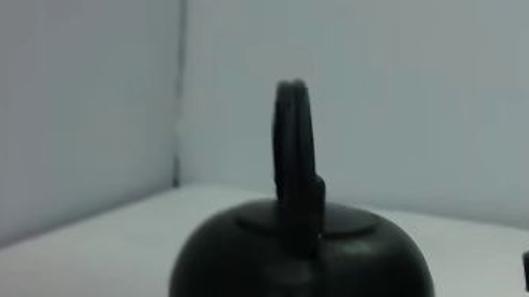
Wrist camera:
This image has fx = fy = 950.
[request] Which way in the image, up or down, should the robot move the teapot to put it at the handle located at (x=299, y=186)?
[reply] up
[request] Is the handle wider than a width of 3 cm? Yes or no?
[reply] No
